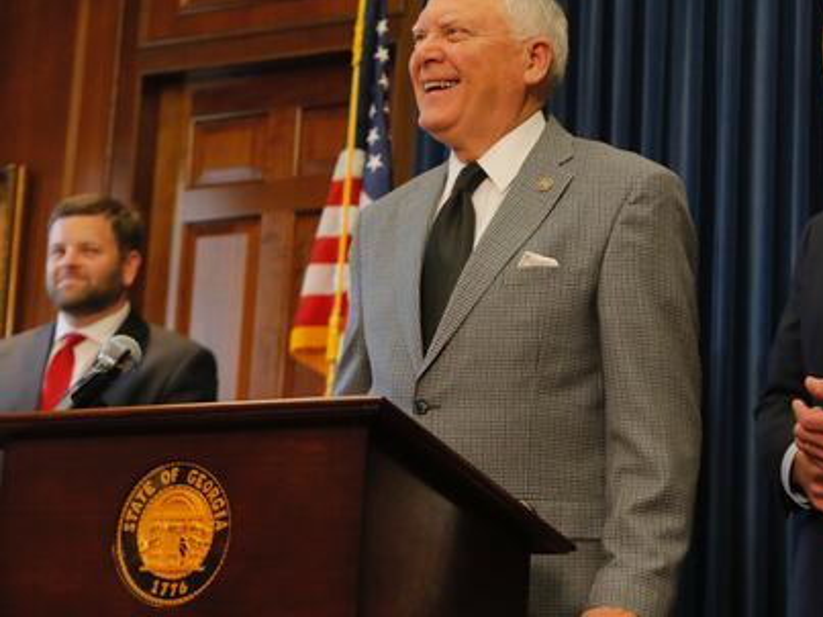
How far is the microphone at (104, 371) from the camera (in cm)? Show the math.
Edges: (130, 336), (64, 409)
Actual size across the view ≈ 14.0 cm
Size in the image = √((130 - 64)² + (409 - 336)²) = 98 px
Focal length ≈ 1840 px
Depth = focal length · actual size / size in the image = 1840 · 14.0 / 98 = 262.9 cm
